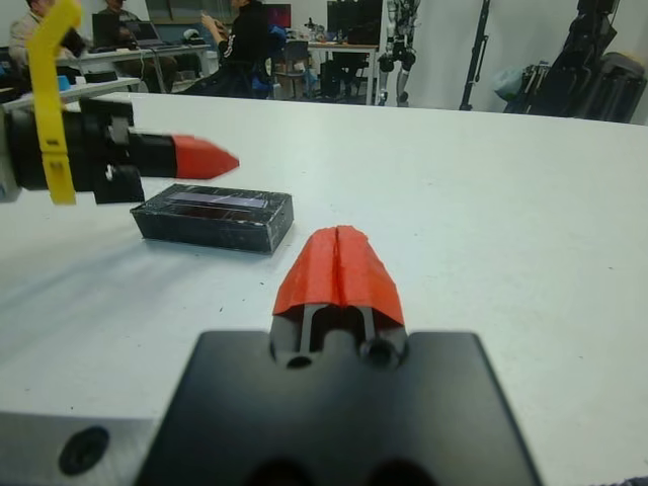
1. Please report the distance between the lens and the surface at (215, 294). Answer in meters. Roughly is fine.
0.20 meters
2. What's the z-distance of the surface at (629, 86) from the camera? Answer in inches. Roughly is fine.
79 inches
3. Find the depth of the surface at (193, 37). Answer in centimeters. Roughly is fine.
284 centimeters
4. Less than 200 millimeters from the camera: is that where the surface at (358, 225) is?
no
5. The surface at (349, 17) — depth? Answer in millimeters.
2912 millimeters
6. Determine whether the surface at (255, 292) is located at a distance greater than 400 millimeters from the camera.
no
